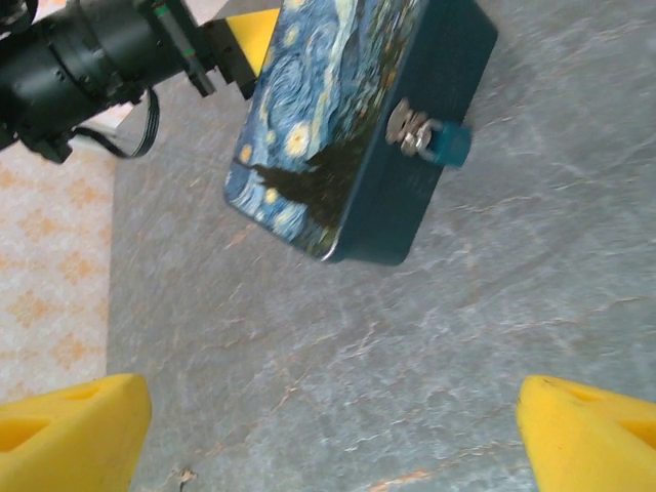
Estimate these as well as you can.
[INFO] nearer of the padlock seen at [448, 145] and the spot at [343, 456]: the padlock seen at [448, 145]
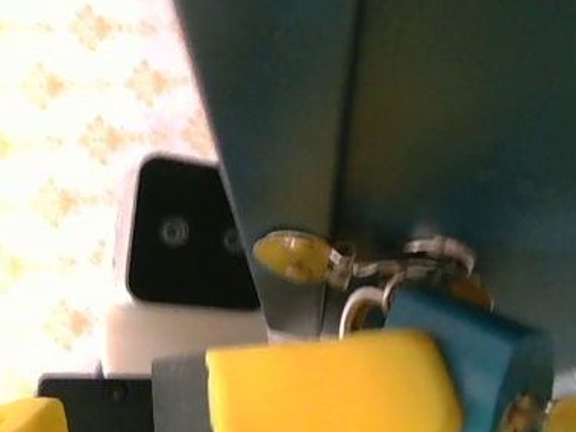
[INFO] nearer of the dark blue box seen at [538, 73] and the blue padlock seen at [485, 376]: the dark blue box
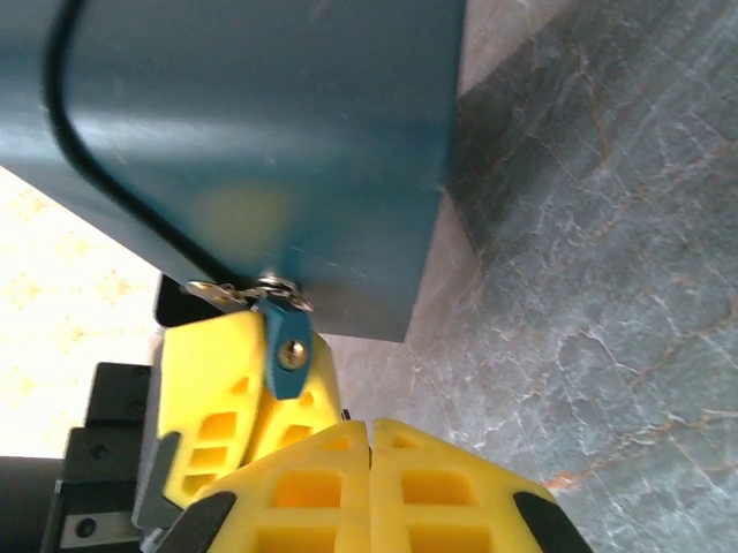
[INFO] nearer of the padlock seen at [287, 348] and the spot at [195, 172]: the spot at [195, 172]
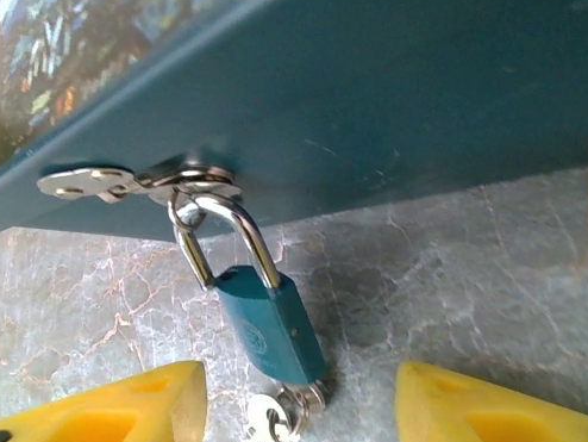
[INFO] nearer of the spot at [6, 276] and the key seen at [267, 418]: the key seen at [267, 418]
